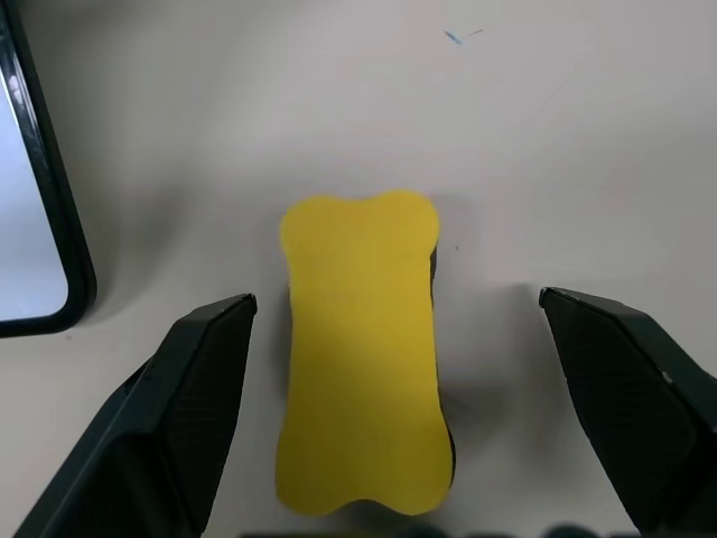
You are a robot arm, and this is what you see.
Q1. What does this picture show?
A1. A yellow eraser with wavy ends lies on a pale surface between two black gripper fingers, with part of a black-rimmed object at the upper left.

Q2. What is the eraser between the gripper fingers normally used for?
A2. Rubbing out marks

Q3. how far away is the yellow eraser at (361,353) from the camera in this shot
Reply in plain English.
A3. I'd estimate 0.089m.

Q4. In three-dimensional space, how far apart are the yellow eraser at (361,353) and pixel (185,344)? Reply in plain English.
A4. Straight line: 0.035m.

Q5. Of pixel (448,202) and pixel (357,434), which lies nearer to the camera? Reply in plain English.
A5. Looks like pixel (357,434).

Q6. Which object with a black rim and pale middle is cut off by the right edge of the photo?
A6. None; that object is at the left edge

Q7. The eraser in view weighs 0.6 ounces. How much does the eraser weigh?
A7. 0.6 ounces

